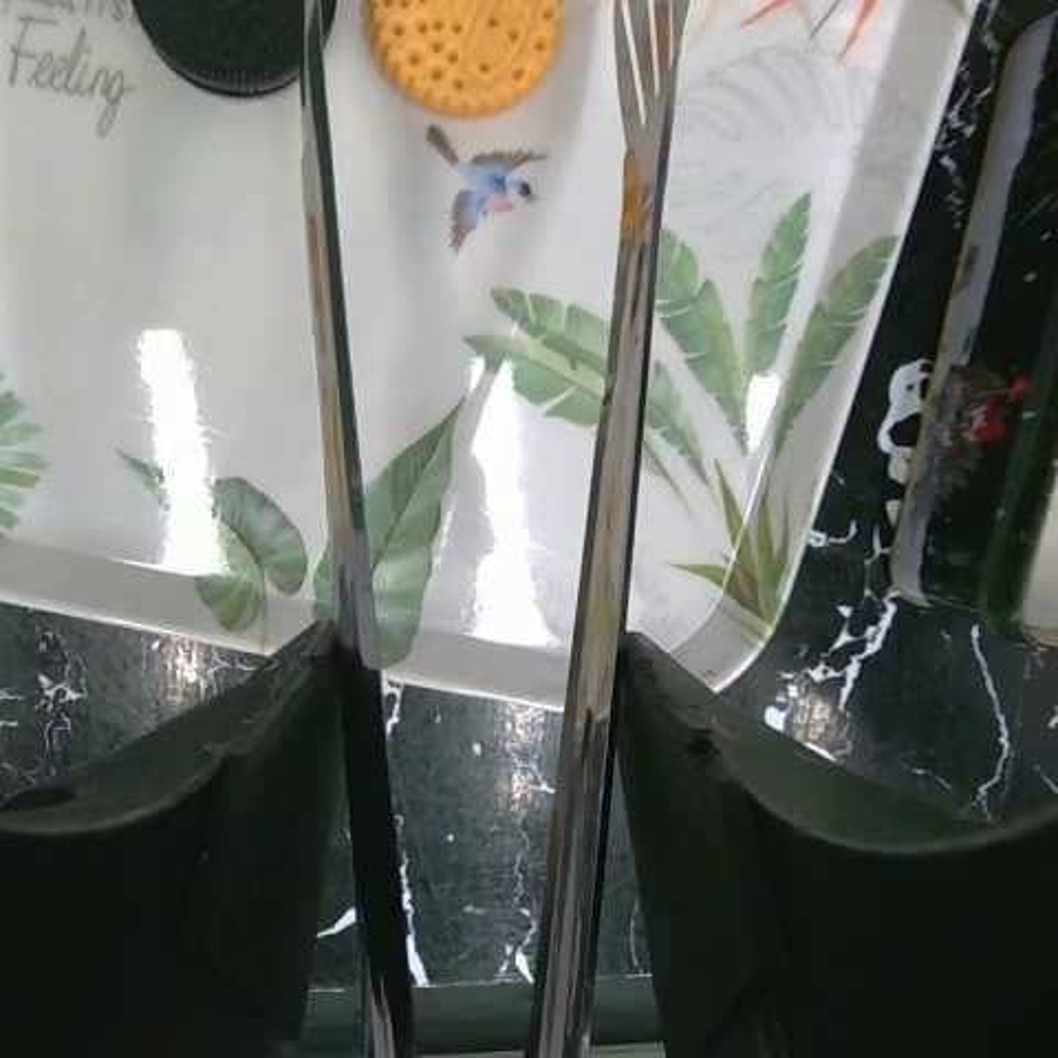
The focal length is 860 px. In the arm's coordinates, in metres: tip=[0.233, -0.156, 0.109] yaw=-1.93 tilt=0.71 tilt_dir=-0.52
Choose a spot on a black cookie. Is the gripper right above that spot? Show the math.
Black cookie: at (232, 45)
Going straight down, the gripper lands at: (443, 552)
Offset right in the picture ≈ -0.050 m
Offset up in the picture ≈ 0.122 m
Picture right, in the arm's axes = (cos(yaw), sin(yaw)) = (cos(-1.93), sin(-1.93)) = (-0.352, -0.936)
Picture up, in the arm's axes = (-sin(yaw), cos(yaw)) = (0.936, -0.352)
Move = offset right * picture right + offset up * picture up = -0.050 * (-0.352, -0.936) + 0.122 * (0.936, -0.352) = (0.132, 0.004) m
Target = tip + move = (0.233, -0.156) + (0.132, 0.004) = (0.365, -0.152) m
Distance to move = sqrt(0.132^2 + 0.004^2) = 0.132 m
Lined up (within 0.02 m)? 0.132 >= 0.02, so no
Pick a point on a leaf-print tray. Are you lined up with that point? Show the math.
Leaf-print tray: at (104, 287)
Going straight down, the gripper lands at: (443, 552)
Offset right in the picture ≈ -0.085 m
Offset up in the picture ≈ 0.069 m
Picture right, in the arm's axes = (cos(yaw), sin(yaw)) = (cos(-1.93), sin(-1.93)) = (-0.352, -0.936)
Picture up, in the arm's axes = (-sin(yaw), cos(yaw)) = (0.936, -0.352)
Move = offset right * picture right + offset up * picture up = -0.085 * (-0.352, -0.936) + 0.069 * (0.936, -0.352) = (0.095, 0.055) m
Target = tip + move = (0.233, -0.156) + (0.095, 0.055) = (0.328, -0.101) m
Distance to move = sqrt(0.095^2 + 0.055^2) = 0.110 m
Lined up (within 0.02 m)? 0.110 >= 0.02, so no
